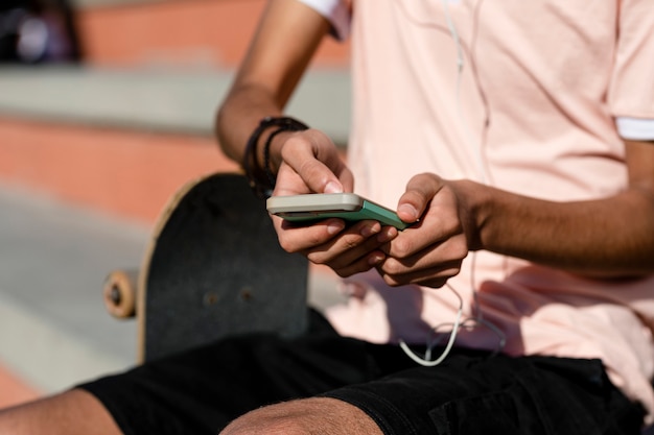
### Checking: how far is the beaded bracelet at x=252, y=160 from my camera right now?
About 1.44 m

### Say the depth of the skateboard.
About 1.53 m

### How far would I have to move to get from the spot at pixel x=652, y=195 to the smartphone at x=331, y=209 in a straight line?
About 0.37 m

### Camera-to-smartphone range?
About 1.14 m

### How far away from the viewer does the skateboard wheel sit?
About 1.50 m

